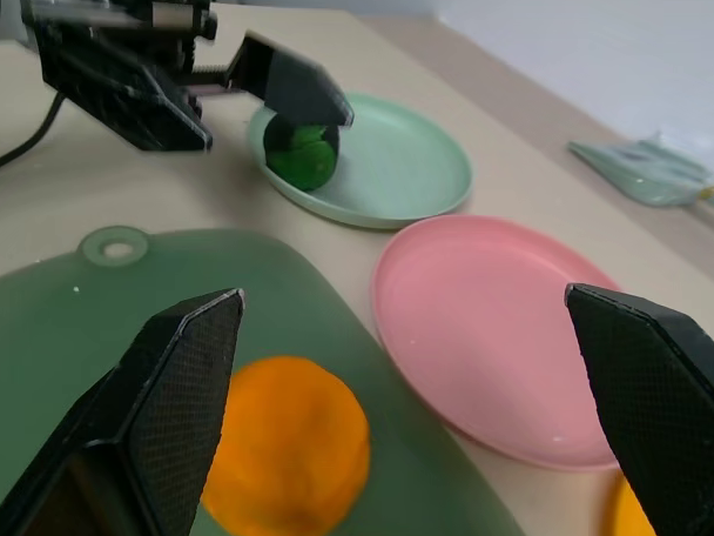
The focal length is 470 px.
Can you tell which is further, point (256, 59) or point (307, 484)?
point (256, 59)

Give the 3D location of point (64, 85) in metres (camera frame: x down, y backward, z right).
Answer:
(-0.078, -0.199, -0.126)

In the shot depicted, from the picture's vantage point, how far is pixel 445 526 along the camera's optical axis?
0.20 meters

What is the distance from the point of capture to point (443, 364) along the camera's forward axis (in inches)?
10.56

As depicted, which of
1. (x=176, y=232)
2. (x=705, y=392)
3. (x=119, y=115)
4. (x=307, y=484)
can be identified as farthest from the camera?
(x=176, y=232)

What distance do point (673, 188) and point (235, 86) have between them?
1.590 ft

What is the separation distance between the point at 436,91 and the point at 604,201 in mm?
244

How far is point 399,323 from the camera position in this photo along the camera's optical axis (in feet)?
0.93

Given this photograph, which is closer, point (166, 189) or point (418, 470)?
point (418, 470)

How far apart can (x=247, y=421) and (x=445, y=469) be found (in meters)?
0.11

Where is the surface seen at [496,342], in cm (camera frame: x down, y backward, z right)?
(4.7, -29.2, 8.7)

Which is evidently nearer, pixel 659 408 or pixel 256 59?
pixel 659 408

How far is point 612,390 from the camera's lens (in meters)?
0.08

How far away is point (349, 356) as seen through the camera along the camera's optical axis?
25.9 cm

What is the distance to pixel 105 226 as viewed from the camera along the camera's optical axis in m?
0.29

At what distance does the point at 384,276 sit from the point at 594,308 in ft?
0.71

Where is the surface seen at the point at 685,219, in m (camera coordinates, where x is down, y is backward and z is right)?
(-0.052, -0.489, 0.348)

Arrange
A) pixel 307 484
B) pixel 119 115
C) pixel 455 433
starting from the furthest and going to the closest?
pixel 455 433, pixel 119 115, pixel 307 484

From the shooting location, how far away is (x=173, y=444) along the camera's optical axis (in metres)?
0.07

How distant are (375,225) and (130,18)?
0.641ft

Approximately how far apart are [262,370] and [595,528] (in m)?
0.18

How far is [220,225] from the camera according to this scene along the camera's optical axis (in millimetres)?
315

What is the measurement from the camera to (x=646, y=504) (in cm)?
7.2
